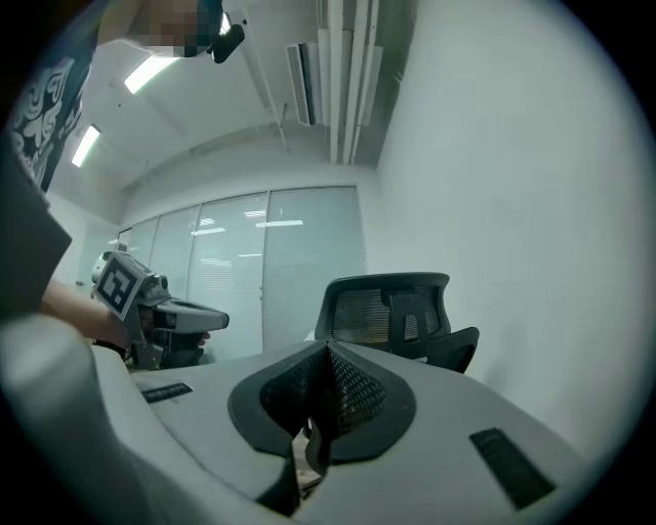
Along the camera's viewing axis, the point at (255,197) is 68.3in out.
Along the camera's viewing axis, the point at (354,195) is 67.2in out.
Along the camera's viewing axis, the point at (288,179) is 69.7in out.
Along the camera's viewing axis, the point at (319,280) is 59.4in out.
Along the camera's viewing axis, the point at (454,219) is 24.8in out.
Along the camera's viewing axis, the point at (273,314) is 56.9in out.
